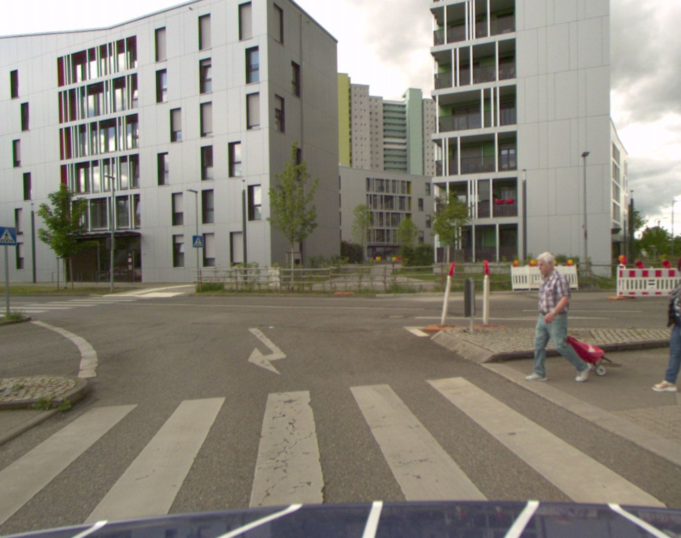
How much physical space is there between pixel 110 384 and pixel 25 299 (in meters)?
23.1

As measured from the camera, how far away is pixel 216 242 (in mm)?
30785

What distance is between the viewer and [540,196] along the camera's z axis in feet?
87.1

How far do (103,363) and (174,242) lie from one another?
24417 mm

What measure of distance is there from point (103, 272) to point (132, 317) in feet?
73.5

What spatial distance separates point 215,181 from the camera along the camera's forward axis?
30265mm

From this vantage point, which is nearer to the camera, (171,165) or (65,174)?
(171,165)

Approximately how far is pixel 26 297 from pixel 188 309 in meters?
14.9

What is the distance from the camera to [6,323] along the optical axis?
49.0ft

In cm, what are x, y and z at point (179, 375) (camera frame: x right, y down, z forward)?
(-254, 171, 760)

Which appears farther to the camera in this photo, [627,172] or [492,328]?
[627,172]

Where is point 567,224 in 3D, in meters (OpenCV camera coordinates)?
(13.41, -2.62, 25.98)

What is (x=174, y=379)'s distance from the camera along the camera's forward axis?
7341 mm

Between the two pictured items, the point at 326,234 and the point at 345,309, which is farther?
the point at 326,234

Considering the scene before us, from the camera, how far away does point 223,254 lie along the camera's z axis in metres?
30.1

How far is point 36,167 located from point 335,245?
2494cm

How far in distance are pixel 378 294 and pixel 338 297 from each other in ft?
6.16

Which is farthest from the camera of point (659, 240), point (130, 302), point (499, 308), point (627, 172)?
point (627, 172)

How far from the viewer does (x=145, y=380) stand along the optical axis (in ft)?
24.0

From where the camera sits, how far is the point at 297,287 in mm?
24787

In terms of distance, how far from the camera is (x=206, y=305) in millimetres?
18997

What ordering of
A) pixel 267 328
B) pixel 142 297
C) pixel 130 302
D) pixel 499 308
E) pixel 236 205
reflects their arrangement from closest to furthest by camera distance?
pixel 267 328 → pixel 499 308 → pixel 130 302 → pixel 142 297 → pixel 236 205

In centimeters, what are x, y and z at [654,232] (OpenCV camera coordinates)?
(4709, -544, 6493)
